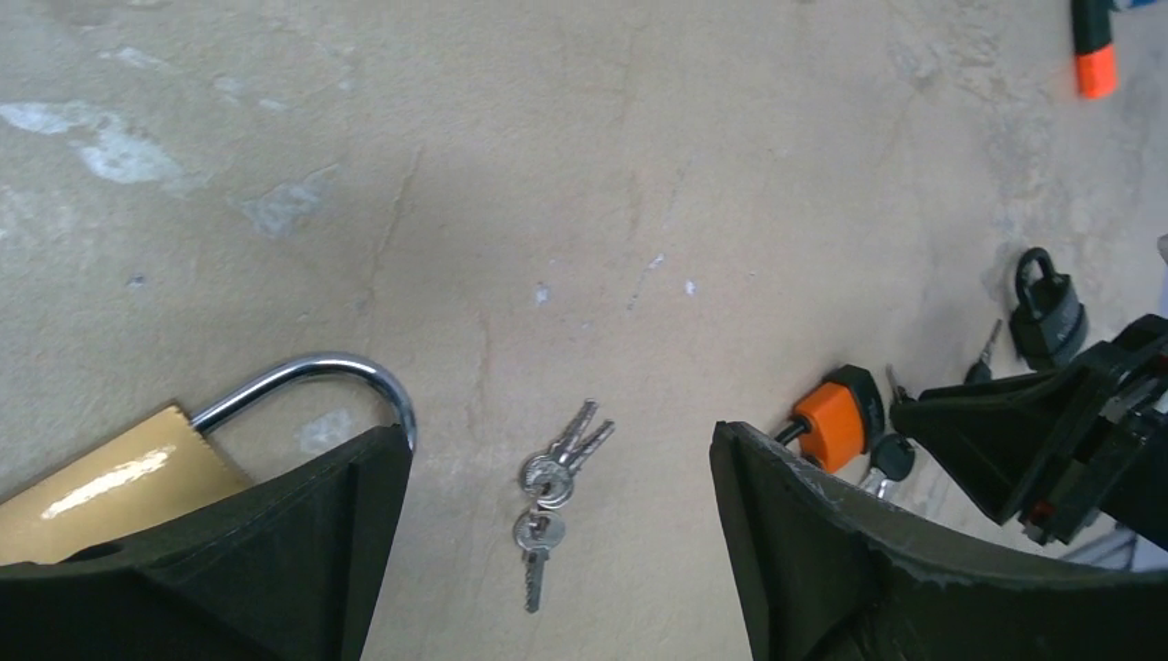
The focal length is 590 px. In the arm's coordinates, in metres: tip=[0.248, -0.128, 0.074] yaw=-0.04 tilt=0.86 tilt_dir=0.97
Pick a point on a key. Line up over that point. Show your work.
Key: pixel (541, 529)
Going straight down, the gripper lands at: (465, 386)
Gap right in the picture ≈ 0.028 m
Gap up in the picture ≈ -0.059 m
Picture right, in the arm's axes = (cos(yaw), sin(yaw)) = (cos(-0.04), sin(-0.04)) = (0.999, -0.040)
Picture up, in the arm's axes = (-sin(yaw), cos(yaw)) = (0.040, 0.999)
Move = gap right × picture right + gap up × picture up = 0.028 × (0.999, -0.040) + (-0.059) × (0.040, 0.999) = (0.026, -0.060) m
New position = tip + move = (0.248, -0.128) + (0.026, -0.060) = (0.274, -0.188) m
Distance to move = √(0.026² + (-0.060)²) = 0.065 m
Lined up before the move (within 0.02 m)? 0.065 ≥ 0.02, so no
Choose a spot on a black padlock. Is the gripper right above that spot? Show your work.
Black padlock: pixel (1048, 320)
Going straight down, the gripper lands at: (465, 386)
Gap right in the picture ≈ 0.406 m
Gap up in the picture ≈ 0.006 m
Picture right, in the arm's axes = (cos(yaw), sin(yaw)) = (cos(-0.04), sin(-0.04)) = (0.999, -0.040)
Picture up, in the arm's axes = (-sin(yaw), cos(yaw)) = (0.040, 0.999)
Move = gap right × picture right + gap up × picture up = 0.406 × (0.999, -0.040) + 0.006 × (0.040, 0.999) = (0.406, -0.010) m
New position = tip + move = (0.248, -0.128) + (0.406, -0.010) = (0.654, -0.138) m
Distance to move = √(0.406² + (-0.010)²) = 0.406 m
Lined up (within 0.02 m)? 0.406 ≥ 0.02, so no
